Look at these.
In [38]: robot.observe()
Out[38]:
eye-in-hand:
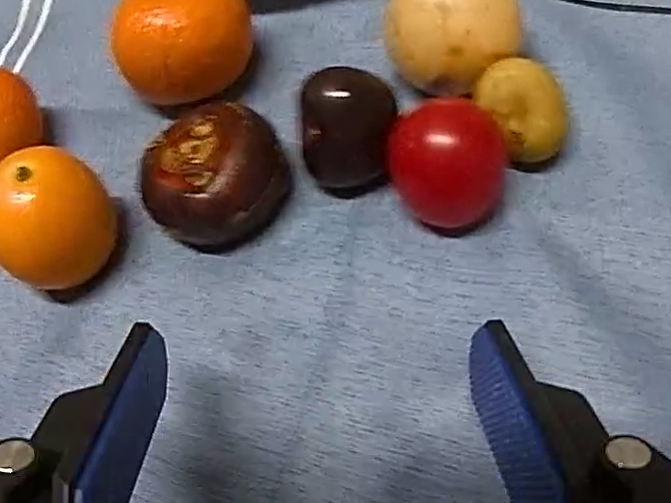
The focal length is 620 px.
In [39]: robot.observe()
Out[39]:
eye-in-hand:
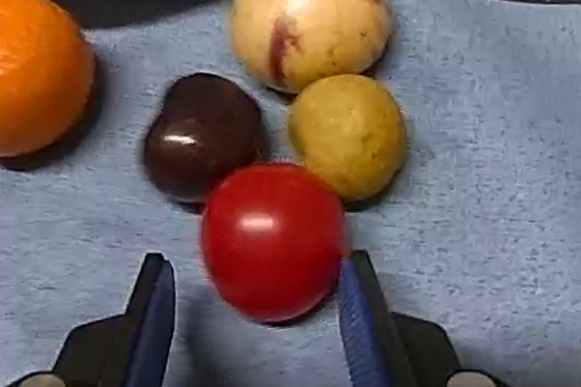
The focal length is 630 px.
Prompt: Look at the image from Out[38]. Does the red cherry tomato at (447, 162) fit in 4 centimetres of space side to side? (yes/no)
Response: Yes

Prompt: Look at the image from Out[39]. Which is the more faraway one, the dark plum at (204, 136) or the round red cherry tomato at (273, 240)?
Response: dark plum

